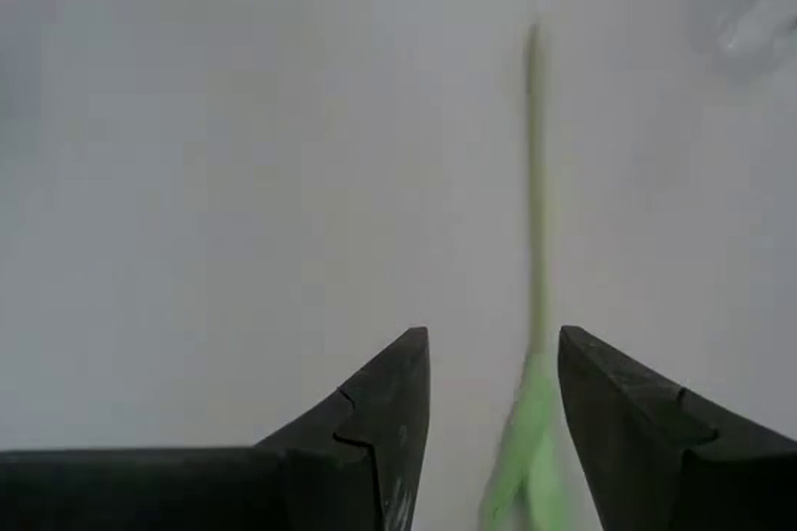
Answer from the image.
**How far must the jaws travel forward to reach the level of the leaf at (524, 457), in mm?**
92 mm

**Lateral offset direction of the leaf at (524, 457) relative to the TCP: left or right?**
Right

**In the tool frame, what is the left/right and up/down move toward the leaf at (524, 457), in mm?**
26 mm to the right; 114 mm down

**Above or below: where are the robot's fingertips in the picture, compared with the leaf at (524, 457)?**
Above

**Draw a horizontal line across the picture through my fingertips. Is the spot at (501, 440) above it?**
No

